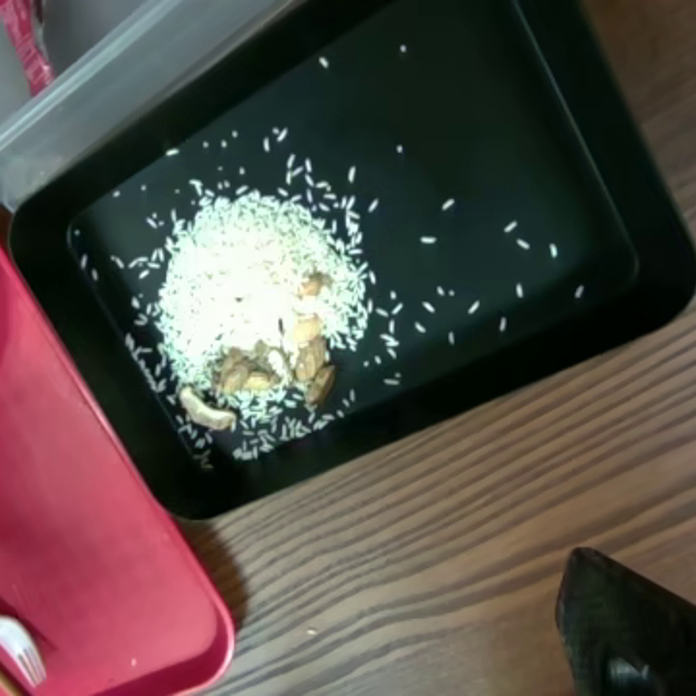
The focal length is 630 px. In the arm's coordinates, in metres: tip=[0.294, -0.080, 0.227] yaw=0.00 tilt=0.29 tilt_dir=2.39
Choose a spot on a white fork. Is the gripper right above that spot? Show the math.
White fork: at (6, 631)
Going straight down, the gripper lands at: (358, 312)
Offset right in the picture: about -0.227 m
Offset up in the picture: about -0.229 m
Picture right, in the arm's axes = (cos(yaw), sin(yaw)) = (cos(0.00), sin(0.00)) = (1.000, 0.000)
Picture up, in the arm's axes = (-sin(yaw), cos(yaw)) = (0.000, 1.000)
Move = offset right * picture right + offset up * picture up = -0.227 * (1.000, 0.000) + (-0.229) * (0.000, 1.000) = (-0.227, -0.229) m
New position = tip + move = (0.294, -0.080) + (-0.227, -0.229) = (0.067, -0.309) m
Distance to move = sqrt((-0.227)^2 + (-0.229)^2) = 0.322 m
Lined up (within 0.02 m)? 0.322 >= 0.02, so no
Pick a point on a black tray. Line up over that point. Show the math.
Black tray: at (466, 80)
Going straight down, the gripper lands at: (358, 312)
Offset right in the picture: about 0.045 m
Offset up in the picture: about 0.108 m
Picture right, in the arm's axes = (cos(yaw), sin(yaw)) = (cos(0.00), sin(0.00)) = (1.000, 0.000)
Picture up, in the arm's axes = (-sin(yaw), cos(yaw)) = (0.000, 1.000)
Move = offset right * picture right + offset up * picture up = 0.045 * (1.000, 0.000) + 0.108 * (0.000, 1.000) = (0.045, 0.108) m
New position = tip + move = (0.294, -0.080) + (0.045, 0.108) = (0.339, 0.028) m
Distance to move = sqrt(0.045^2 + 0.108^2) = 0.117 m
Lined up already (within 0.02 m)? 0.117 >= 0.02, so no
